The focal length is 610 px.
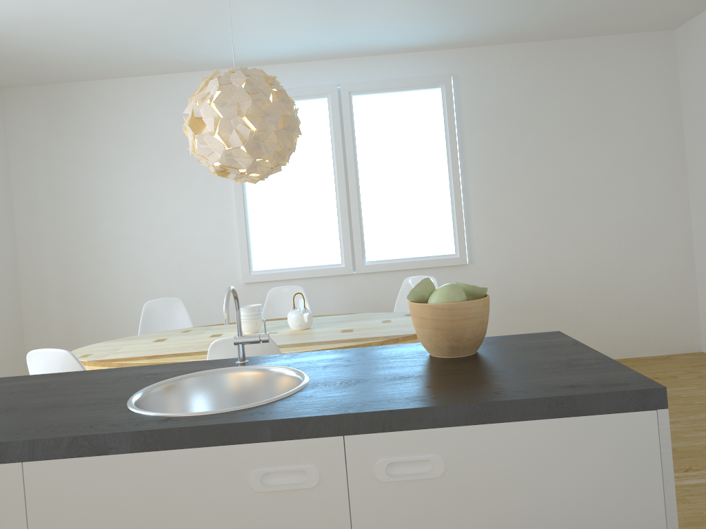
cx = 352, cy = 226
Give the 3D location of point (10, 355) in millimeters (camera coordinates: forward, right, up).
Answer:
(4924, -2762, -1048)

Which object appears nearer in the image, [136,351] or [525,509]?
[525,509]

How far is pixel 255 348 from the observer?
7.93ft

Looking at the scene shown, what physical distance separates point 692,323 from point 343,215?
3046 millimetres

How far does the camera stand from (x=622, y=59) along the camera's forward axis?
5095 millimetres

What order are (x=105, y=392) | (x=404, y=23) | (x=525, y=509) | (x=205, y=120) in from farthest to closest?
(x=404, y=23) > (x=205, y=120) > (x=105, y=392) > (x=525, y=509)

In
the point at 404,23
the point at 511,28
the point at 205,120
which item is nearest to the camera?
the point at 205,120

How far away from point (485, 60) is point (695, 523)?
3.72 m

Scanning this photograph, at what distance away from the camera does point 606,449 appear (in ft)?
3.69

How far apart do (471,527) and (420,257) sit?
3982 millimetres

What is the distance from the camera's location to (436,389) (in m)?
1.24

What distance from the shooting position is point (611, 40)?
201 inches

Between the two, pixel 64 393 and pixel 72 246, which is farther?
pixel 72 246

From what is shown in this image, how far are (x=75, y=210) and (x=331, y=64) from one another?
8.15 feet

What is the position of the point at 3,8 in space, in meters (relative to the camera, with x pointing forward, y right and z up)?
(3.48, -2.00, 1.24)

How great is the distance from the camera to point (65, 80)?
505 cm

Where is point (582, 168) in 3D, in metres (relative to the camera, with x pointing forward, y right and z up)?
(5.10, 1.92, 0.48)

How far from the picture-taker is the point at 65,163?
202 inches

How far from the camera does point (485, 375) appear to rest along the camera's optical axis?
4.30ft

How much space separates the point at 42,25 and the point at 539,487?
12.8 feet

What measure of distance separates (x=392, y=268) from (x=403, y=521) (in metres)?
3.95

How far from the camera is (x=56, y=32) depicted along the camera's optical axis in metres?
3.94

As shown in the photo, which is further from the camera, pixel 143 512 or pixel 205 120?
pixel 205 120
